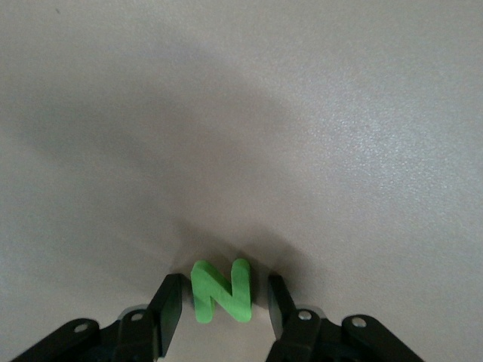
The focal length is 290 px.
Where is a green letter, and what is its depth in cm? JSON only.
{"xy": [212, 286], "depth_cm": 14.4}
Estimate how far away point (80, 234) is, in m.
0.152
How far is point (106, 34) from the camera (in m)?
0.131
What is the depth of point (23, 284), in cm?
16.0
